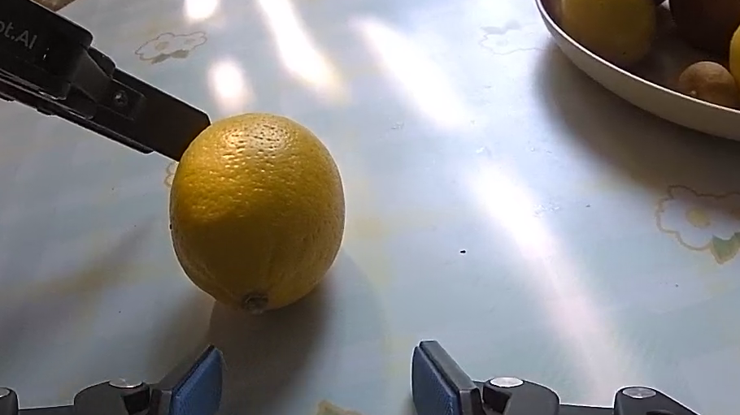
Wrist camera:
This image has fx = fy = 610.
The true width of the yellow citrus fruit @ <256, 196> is 2.0in.
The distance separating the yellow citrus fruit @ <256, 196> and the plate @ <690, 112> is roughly 6.5in.
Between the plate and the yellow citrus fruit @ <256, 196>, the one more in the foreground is the yellow citrus fruit.
